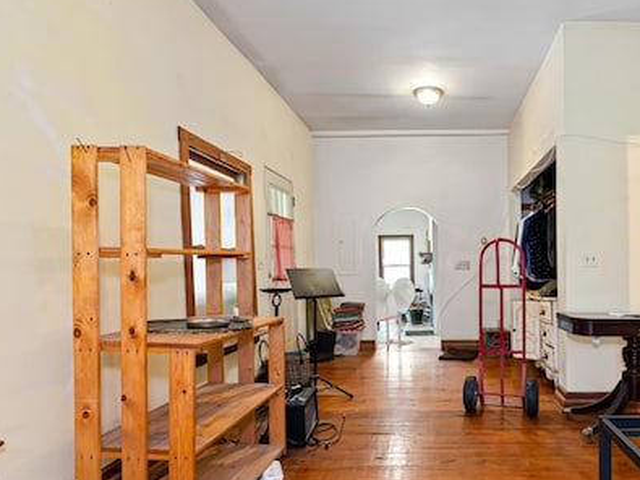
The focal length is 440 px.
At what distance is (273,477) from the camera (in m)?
2.49

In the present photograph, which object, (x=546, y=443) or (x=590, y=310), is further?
(x=590, y=310)

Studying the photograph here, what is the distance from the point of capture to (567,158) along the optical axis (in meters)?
3.40

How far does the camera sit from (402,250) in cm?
1096

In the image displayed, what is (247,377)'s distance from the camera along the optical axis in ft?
9.31

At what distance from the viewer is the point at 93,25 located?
7.88 feet

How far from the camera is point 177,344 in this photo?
72.6 inches

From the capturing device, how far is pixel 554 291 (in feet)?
13.6

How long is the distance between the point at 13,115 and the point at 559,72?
368 cm

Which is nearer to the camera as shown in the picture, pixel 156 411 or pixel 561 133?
pixel 156 411

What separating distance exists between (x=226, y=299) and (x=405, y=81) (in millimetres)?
2865

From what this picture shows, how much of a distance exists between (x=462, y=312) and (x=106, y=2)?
5.37 m

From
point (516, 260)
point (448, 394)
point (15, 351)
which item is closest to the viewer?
point (15, 351)

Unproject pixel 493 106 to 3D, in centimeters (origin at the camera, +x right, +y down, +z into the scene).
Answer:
(217, -165, 532)

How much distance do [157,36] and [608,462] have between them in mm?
3386

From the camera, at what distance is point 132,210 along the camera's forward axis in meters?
1.87

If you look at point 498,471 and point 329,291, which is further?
point 329,291

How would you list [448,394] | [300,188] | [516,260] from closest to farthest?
1. [448,394]
2. [516,260]
3. [300,188]

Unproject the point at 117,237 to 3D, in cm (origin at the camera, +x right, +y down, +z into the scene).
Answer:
(-100, 0, 245)

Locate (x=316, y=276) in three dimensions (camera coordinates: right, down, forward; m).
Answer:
(0.00, 0.33, 4.01)

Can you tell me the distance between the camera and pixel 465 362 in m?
5.26

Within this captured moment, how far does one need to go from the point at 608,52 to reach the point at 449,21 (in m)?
1.32

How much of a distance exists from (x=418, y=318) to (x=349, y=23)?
715cm
